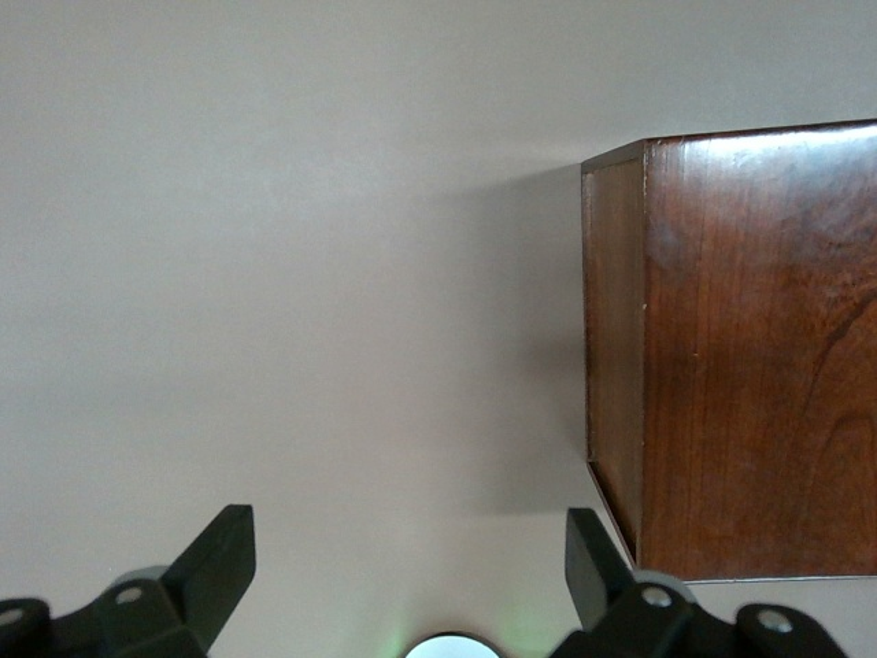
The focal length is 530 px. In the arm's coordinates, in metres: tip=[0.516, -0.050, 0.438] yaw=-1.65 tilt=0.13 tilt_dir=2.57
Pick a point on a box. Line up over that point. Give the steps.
Box: at (742, 358)
Where the gripper would land: (457, 311)
Offset right in the picture: about 0.213 m
Offset up in the picture: about -0.002 m
Picture right, in the arm's axes = (cos(yaw), sin(yaw)) = (cos(-1.65), sin(-1.65)) = (-0.079, -0.997)
Picture up, in the arm's axes = (-sin(yaw), cos(yaw)) = (0.997, -0.079)
Move = offset right * picture right + offset up * picture up = 0.213 * (-0.079, -0.997) + (-0.002) * (0.997, -0.079) = (-0.019, -0.212) m
New position = tip + move = (0.516, -0.050) + (-0.019, -0.212) = (0.497, -0.262) m
Distance to move = sqrt((-0.019)^2 + (-0.212)^2) = 0.213 m
Lined up before the move (within 0.02 m)? 0.213 >= 0.02, so no
